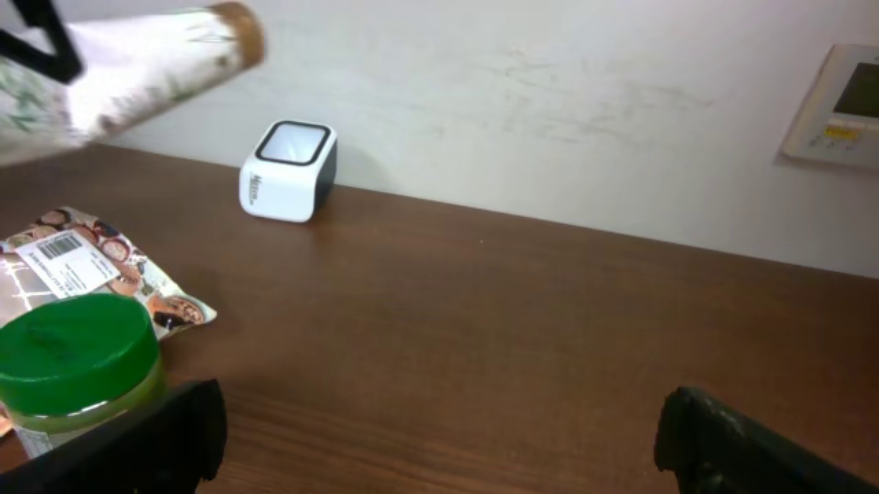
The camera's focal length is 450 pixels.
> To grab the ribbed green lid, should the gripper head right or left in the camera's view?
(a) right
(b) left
b
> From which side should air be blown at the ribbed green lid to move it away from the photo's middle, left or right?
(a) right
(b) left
a
